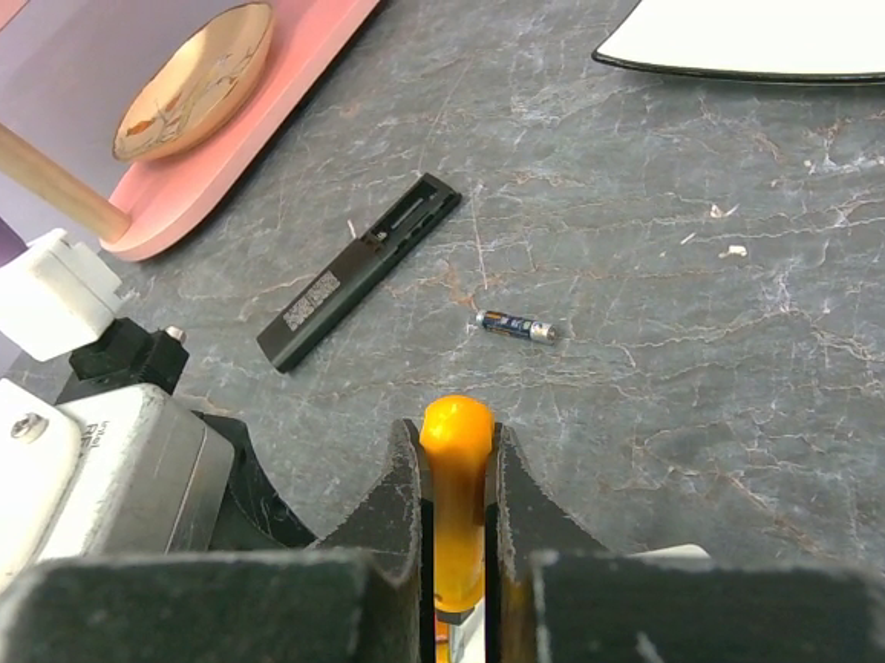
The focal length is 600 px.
Taking the flat black bar as reference, does the bowl near [190, 78] lie to the right or left of it in the picture?
a) right
b) left
b
Imagine the robot picked up the flat black bar and placed it at the bowl near [190, 78]. Would it have moved the object closer to the camera or farther from the camera?
a) closer
b) farther
b
Looking at the picture, is the bowl near [190, 78] down or up from the flat black bar? Just say which.
a) up
b) down
a
